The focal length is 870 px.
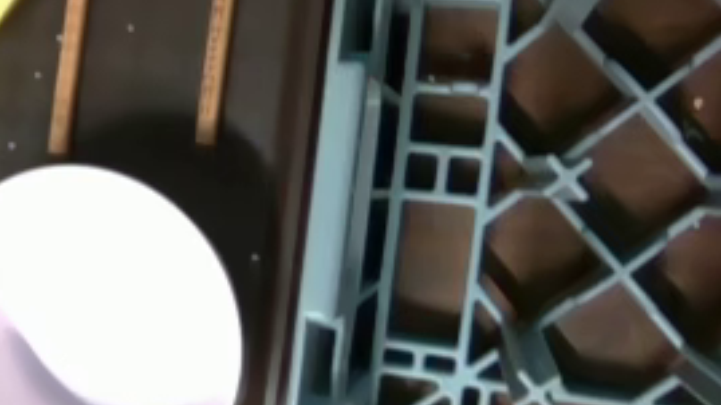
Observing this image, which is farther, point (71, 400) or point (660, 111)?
point (71, 400)

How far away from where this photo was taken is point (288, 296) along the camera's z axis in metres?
0.321

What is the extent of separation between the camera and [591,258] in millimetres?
312

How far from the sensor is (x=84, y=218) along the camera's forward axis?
0.302m

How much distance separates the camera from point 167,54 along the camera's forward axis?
323mm

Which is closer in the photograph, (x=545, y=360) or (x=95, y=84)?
(x=545, y=360)

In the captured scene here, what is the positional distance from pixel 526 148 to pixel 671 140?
43mm

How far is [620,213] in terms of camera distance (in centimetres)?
30.9

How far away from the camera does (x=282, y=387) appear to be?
32.5 centimetres

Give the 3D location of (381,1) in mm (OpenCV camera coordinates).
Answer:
(4, -52, 234)

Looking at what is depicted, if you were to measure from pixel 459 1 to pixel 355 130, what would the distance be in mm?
99

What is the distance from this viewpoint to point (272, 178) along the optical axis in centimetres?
32.0

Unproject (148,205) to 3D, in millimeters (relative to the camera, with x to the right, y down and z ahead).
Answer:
(-72, 1, 290)

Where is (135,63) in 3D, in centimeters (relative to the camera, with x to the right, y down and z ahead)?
(-8.6, -5.3, 32.4)

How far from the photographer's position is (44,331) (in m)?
0.323

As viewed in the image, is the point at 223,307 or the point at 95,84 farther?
the point at 95,84

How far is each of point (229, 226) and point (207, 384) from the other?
59 mm

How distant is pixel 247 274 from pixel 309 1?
0.101 metres

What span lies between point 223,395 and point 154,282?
5.6cm

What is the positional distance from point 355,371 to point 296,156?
0.080 metres

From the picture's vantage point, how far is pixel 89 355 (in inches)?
12.79
